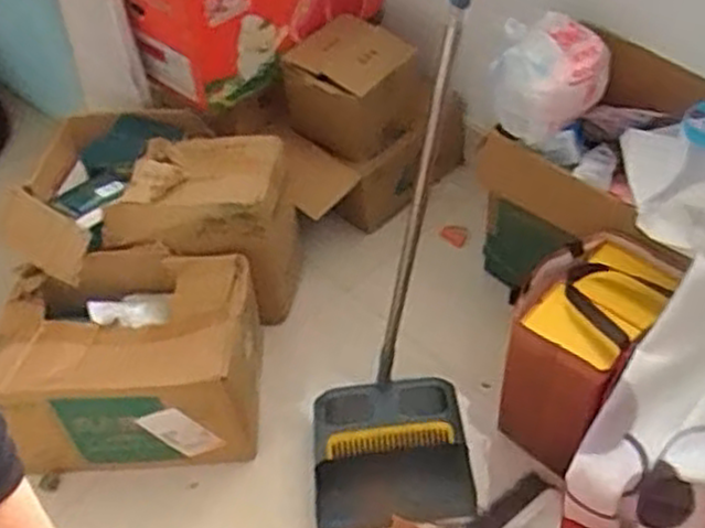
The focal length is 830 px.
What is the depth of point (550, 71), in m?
1.231
